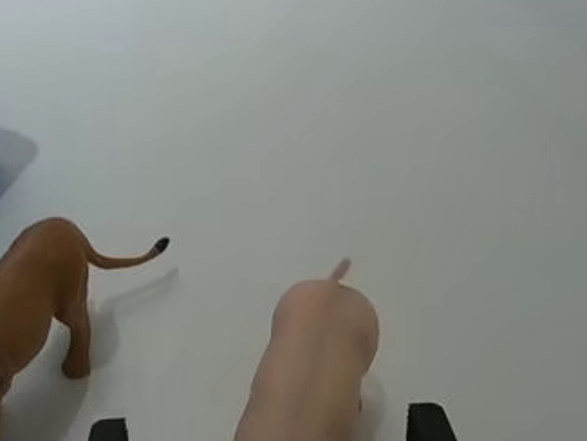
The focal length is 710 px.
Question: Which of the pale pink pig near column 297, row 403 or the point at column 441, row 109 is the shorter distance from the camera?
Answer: Closer: the pale pink pig near column 297, row 403

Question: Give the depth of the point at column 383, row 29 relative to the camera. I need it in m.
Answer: Somewhere near 0.401 m.

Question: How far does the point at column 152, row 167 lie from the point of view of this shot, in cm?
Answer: About 30.9 cm.

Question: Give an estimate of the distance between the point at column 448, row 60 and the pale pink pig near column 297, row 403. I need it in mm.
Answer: About 254 mm apart.

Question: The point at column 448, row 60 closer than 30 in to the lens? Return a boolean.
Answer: true

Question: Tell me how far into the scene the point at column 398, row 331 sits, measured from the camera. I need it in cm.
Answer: 24.5 cm, roughly.

